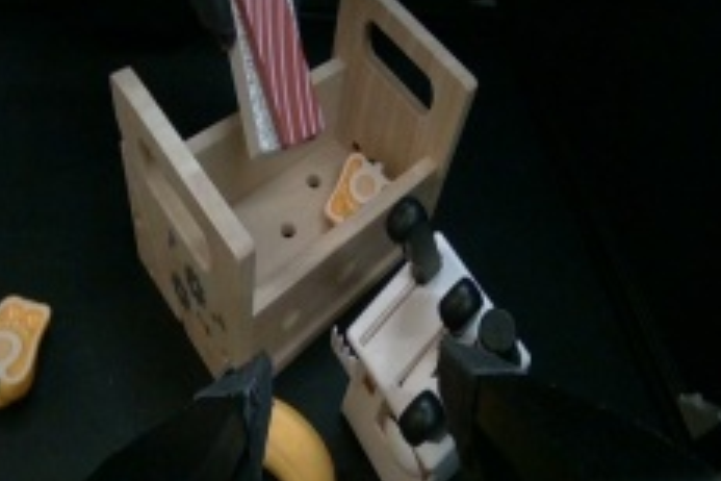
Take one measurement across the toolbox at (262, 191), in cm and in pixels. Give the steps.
Physical size ≈ 26.0 cm
Edge pixels: (139, 247), (473, 98)
Size in pixels = √((473 - 139)² + (247 - 98)²) = 366 px
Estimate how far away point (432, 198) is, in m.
0.415
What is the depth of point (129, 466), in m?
0.087
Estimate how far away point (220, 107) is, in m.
0.490
